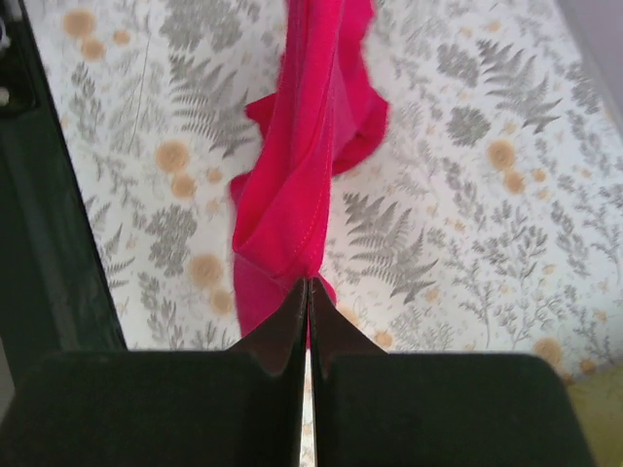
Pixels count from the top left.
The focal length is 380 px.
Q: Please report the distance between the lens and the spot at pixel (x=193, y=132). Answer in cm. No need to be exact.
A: Roughly 48cm.
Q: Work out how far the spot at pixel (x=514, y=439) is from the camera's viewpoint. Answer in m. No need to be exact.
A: Roughly 0.03m.
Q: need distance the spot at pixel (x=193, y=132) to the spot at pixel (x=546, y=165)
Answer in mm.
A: Roughly 469mm.
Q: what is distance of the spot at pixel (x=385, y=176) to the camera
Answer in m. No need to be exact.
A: Roughly 0.49m.
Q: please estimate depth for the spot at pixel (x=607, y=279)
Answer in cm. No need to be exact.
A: Roughly 50cm.
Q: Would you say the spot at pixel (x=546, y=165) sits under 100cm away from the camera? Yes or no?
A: Yes.
